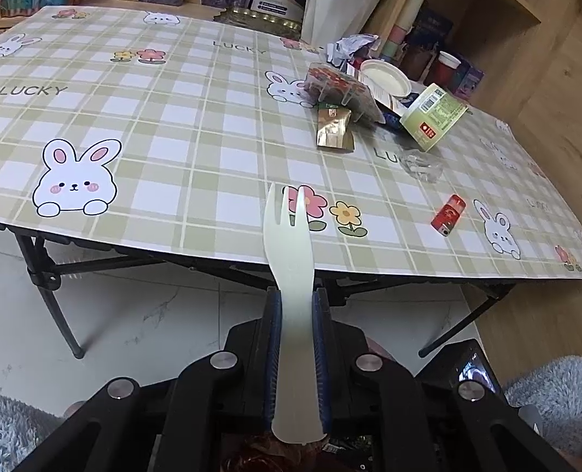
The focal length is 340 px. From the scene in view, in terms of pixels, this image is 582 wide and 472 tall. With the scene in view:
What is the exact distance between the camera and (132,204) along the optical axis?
0.231 m

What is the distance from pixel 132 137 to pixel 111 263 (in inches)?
6.14

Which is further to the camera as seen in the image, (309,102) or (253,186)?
(309,102)

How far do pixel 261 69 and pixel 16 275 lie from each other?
0.695 m

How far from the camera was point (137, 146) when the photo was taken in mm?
271

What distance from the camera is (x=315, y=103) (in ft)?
1.420

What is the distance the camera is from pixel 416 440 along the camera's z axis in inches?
2.18

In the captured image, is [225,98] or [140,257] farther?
[225,98]

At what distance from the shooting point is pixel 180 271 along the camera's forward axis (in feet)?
2.486

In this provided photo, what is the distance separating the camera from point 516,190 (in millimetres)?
503

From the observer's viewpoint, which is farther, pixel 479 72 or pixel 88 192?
pixel 479 72

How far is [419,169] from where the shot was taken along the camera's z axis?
404mm

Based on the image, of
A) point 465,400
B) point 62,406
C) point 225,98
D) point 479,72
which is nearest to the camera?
point 465,400

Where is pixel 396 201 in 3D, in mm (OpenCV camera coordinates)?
(112, -35, 344)

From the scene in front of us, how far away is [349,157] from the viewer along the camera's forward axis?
1.210ft

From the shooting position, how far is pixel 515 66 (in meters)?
0.700

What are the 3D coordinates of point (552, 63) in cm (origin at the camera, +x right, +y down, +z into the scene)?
(77.4, -48.8, 66.5)

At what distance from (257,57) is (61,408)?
0.732 m

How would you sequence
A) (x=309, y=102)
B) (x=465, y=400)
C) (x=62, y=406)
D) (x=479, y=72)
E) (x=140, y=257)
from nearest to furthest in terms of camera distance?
(x=465, y=400) < (x=140, y=257) < (x=309, y=102) < (x=62, y=406) < (x=479, y=72)

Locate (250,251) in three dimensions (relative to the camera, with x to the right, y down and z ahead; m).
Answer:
(-0.029, 0.011, 0.242)

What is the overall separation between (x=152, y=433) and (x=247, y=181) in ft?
0.785

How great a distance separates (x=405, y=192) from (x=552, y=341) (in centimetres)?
72.0

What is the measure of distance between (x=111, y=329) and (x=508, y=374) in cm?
103.6
